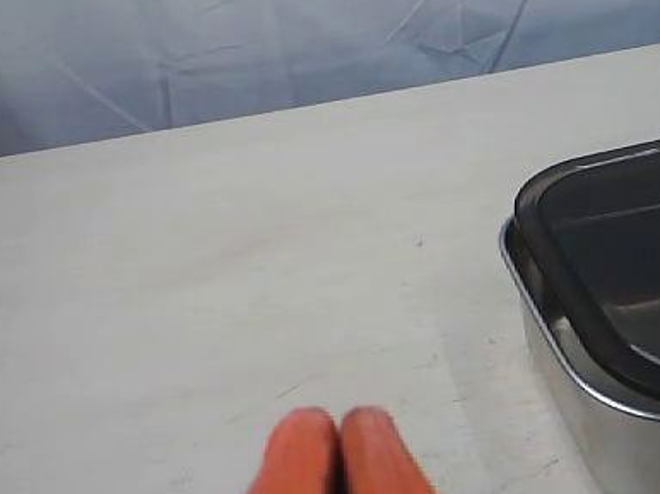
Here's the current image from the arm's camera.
What depth would a depth sensor at the camera report for the spot at (592,390)?
27.9 centimetres
How far does the camera sit from the spot at (640,45)?
74.7 centimetres
Which is at a greater distance from the camera, the spot at (356,64) or the spot at (182,477)?
the spot at (356,64)
How far is the spot at (33,86) from where the picture was taken?
74.2 centimetres
Checking: how far is the spot at (79,43) from the spot at (542,52)?
40.1 centimetres
What's the distance to the spot at (79,43) from the camera position?
72.2 centimetres
